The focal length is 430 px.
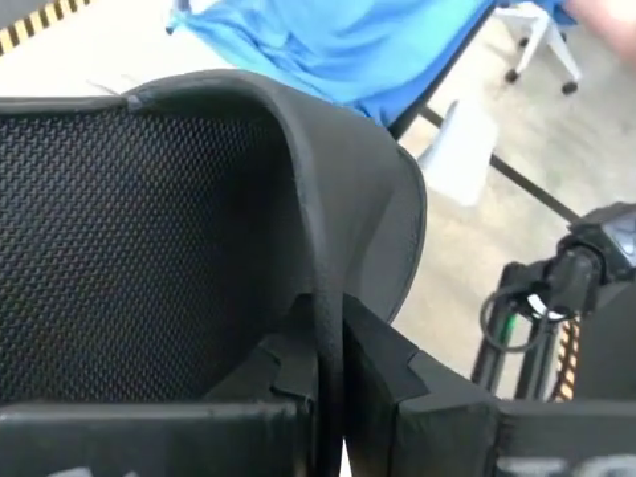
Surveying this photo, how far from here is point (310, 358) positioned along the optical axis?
71 mm

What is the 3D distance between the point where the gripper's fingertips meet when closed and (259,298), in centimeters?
2.5

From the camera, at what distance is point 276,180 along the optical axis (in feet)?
0.391

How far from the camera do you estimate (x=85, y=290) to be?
100mm

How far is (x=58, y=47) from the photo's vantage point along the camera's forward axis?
2.238 feet

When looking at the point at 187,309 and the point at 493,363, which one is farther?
the point at 493,363

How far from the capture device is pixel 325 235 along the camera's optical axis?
0.081m

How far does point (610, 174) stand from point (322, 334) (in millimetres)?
2640

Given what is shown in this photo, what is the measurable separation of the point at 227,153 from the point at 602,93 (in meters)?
3.072

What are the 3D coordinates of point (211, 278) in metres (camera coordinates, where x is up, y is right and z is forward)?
(-0.011, -0.029, 0.116)

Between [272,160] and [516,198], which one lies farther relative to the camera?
[516,198]

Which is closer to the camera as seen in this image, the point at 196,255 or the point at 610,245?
the point at 196,255

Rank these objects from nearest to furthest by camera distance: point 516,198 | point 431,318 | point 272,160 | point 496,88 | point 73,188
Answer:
point 73,188, point 272,160, point 431,318, point 516,198, point 496,88

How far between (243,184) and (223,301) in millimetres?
33

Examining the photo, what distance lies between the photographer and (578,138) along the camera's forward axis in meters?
2.283

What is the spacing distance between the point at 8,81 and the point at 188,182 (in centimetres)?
73.7

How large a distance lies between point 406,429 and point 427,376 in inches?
0.52

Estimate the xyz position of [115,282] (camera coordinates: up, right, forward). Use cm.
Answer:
(-1.1, -5.0, 10.3)

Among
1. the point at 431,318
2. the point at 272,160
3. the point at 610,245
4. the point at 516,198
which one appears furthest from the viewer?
the point at 516,198

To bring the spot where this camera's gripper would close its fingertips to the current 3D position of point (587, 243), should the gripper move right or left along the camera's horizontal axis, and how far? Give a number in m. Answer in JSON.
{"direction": "right", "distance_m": 0.221}

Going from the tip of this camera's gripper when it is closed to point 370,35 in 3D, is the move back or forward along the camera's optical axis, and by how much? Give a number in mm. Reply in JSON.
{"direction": "forward", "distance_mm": 488}

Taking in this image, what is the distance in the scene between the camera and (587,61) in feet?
8.735

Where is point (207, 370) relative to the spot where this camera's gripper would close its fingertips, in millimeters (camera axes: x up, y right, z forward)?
(-17, -35, 9)

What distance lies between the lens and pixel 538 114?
7.354ft

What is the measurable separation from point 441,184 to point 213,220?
1.991 ft

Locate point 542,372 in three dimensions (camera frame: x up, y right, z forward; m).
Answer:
(-0.134, 0.222, 0.435)

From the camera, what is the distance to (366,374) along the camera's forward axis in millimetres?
72
